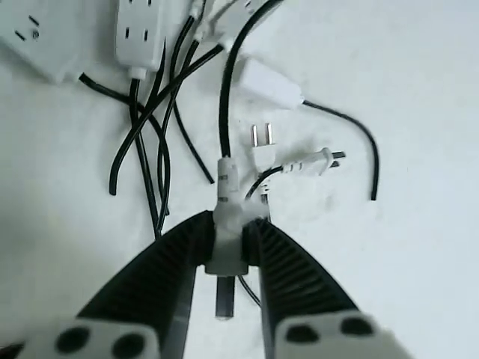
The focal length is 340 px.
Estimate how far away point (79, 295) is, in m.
0.226
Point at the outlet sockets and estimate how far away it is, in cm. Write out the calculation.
Position in the image: (143, 29)
Edges: (116, 38), (162, 39)
Apparent size = √((162 - 116)² + (39 - 38)²) = 46 px
Actual size ≈ 2.9 cm
Distance from the camera = focal length · actual size / apparent size = 340 · 2.9 / 46 = 21.4 cm
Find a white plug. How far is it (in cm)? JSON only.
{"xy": [227, 224], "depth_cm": 13.2}
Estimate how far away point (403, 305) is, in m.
0.305
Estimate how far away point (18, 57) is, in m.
0.215
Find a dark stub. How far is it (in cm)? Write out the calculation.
Position in the image: (223, 298)
Edges: (224, 317), (226, 277)
Apparent size = √((226 - 224)² + (317 - 277)²) = 40 px
Actual size ≈ 1.6 cm
Distance from the camera = focal length · actual size / apparent size = 340 · 1.6 / 40 = 13.6 cm
